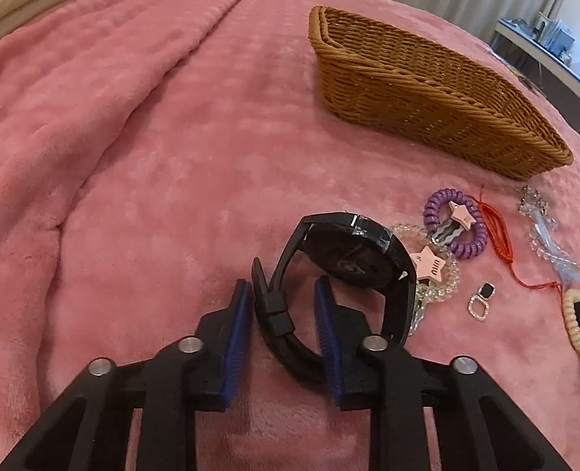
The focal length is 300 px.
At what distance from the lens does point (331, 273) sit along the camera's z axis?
13.8 centimetres

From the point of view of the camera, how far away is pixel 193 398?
0.202 ft

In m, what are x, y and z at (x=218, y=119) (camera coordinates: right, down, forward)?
(-0.048, -0.078, 0.189)

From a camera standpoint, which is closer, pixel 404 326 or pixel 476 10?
pixel 404 326

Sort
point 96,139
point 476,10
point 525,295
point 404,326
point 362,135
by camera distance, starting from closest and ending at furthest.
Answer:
point 404,326, point 96,139, point 525,295, point 362,135, point 476,10

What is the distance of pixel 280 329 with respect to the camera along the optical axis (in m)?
0.10

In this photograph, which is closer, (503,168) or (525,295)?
(525,295)

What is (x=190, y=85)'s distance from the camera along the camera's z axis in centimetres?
20.8

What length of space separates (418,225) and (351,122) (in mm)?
102

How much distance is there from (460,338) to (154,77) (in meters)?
0.26

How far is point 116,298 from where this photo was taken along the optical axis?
0.11 metres

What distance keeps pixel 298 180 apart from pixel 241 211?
41 millimetres

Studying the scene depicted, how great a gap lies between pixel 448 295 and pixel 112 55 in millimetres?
322

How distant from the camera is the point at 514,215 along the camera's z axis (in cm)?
20.6

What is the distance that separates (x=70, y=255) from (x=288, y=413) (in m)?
0.12

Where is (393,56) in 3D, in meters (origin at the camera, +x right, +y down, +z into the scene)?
(0.123, -0.208, 0.293)

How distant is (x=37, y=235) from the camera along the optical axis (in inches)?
3.99

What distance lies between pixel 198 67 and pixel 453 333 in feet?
0.90

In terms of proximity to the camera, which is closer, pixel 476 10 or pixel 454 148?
pixel 454 148

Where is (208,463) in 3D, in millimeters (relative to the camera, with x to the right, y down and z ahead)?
(-28, 82, 81)

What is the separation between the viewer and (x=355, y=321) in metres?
0.09

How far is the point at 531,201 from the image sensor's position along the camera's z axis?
0.742ft

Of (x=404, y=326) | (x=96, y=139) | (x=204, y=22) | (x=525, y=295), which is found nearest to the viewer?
(x=404, y=326)
